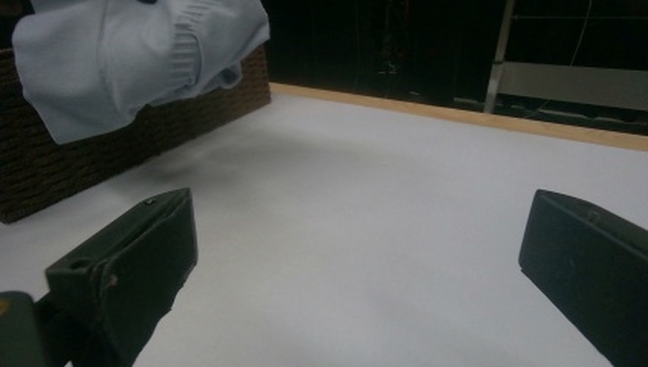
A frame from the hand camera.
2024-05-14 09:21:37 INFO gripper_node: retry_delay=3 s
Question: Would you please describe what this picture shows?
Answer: Two dark gripper fingers are open over a white surface, with a light-coloured cloth draped over a brown woven basket at the upper left.

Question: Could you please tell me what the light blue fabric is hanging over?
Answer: The brown woven basket

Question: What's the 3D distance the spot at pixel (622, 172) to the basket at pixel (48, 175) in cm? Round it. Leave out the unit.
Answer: 57

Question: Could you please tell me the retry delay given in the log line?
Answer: The retry delay is 3 s.

